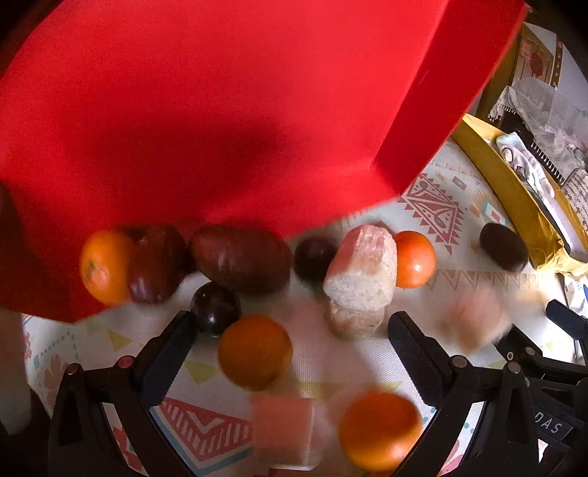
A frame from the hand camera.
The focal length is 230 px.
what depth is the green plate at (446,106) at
This image doesn't seem to have a green plate in it.

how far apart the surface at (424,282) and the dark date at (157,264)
5.5 inches.

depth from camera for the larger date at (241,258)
3.8 inches.

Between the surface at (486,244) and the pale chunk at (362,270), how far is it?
5.6 inches.

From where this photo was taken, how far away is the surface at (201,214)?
5.4 inches.

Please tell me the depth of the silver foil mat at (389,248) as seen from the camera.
I can't answer that: there isn't a silver foil mat in the photo.

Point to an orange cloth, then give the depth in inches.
I don't see any orange cloth in this image.

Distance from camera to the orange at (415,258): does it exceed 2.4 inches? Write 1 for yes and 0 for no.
1

